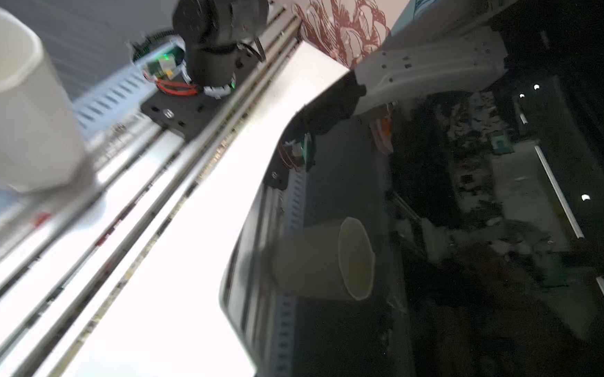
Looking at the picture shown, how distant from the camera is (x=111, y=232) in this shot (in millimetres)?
223

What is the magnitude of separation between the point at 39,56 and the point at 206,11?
0.13m

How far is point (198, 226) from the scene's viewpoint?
0.25 meters

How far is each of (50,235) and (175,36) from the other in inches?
11.28

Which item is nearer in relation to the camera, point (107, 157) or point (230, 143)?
point (107, 157)

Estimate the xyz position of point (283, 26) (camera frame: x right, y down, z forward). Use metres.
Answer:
(-0.040, -0.323, 0.482)

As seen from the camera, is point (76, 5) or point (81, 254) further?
point (76, 5)

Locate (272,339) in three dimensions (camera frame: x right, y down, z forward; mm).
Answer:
(-25, 125, 212)

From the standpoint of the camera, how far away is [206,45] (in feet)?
0.81

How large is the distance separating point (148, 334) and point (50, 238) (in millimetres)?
114

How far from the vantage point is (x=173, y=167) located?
0.27 metres

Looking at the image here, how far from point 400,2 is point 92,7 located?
52.1 cm

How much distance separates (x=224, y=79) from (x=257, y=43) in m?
0.13

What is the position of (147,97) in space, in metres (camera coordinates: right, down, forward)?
(-0.191, -0.106, 0.285)

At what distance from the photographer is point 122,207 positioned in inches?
9.11

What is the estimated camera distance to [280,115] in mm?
365

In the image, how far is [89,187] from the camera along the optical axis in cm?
22.7

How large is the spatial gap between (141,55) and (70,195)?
199mm

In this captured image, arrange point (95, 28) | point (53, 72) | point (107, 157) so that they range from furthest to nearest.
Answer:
point (95, 28), point (107, 157), point (53, 72)

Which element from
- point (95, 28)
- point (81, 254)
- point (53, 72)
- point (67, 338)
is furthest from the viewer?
point (95, 28)

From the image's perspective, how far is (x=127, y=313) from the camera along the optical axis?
200mm

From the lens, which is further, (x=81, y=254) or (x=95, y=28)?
(x=95, y=28)

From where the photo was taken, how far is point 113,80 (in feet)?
0.93
